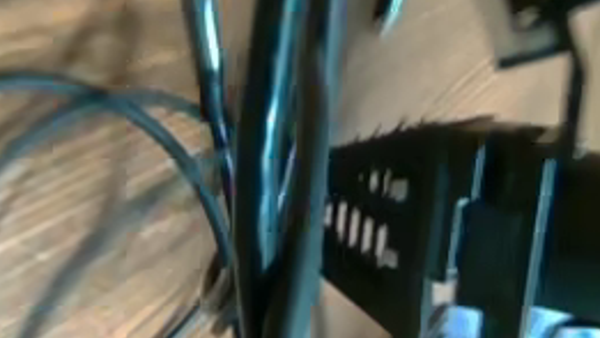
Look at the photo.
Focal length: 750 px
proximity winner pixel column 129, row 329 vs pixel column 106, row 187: pixel column 106, row 187
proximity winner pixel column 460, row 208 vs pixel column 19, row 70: pixel column 19, row 70
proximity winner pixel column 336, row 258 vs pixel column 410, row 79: pixel column 336, row 258
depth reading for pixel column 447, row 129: 23.4 cm
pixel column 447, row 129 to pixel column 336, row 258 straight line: 5.9 cm
